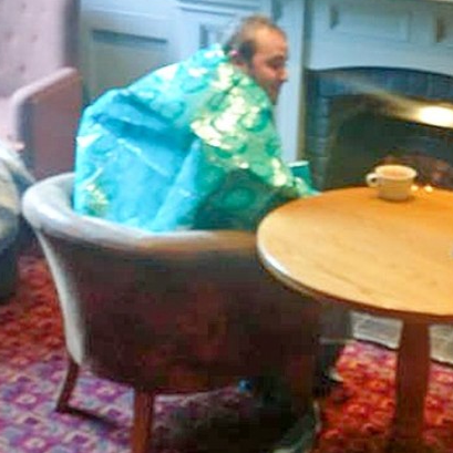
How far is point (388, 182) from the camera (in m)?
2.195
